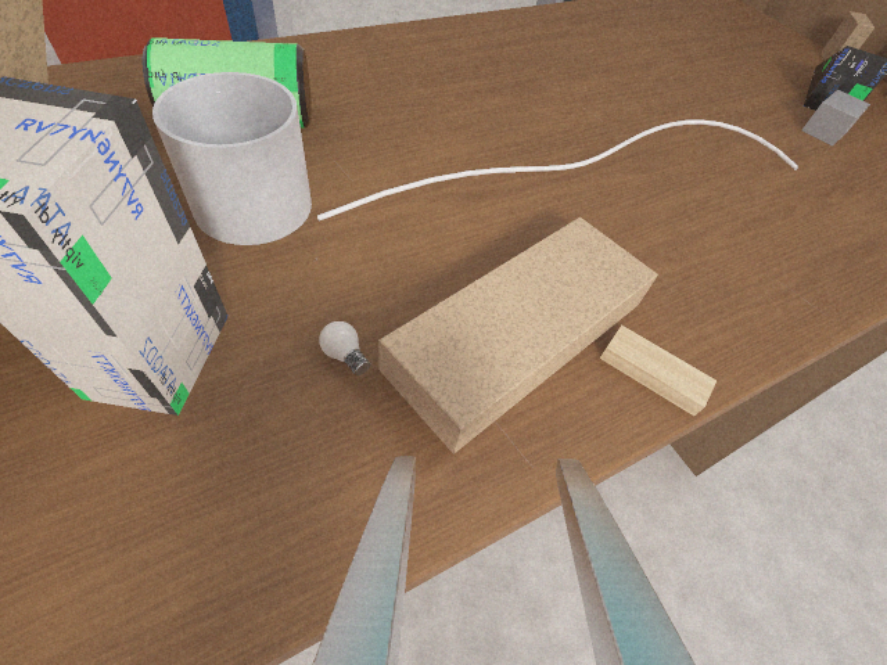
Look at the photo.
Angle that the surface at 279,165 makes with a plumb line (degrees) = 0 deg
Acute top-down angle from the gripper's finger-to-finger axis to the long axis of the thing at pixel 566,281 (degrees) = 42 deg
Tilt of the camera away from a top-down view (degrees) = 36 deg
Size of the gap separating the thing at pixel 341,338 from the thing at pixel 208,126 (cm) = 10.0 cm
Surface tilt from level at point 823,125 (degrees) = 90 deg
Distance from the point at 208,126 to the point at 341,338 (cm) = 20.4 cm
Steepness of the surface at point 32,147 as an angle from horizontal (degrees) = 0 deg
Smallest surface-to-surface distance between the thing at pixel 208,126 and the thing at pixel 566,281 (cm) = 13.7 cm
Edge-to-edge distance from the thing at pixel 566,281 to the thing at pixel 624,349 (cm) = 0.6 cm
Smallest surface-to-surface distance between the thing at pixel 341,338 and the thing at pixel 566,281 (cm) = 0.6 cm
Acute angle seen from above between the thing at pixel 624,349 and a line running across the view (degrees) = 37 deg
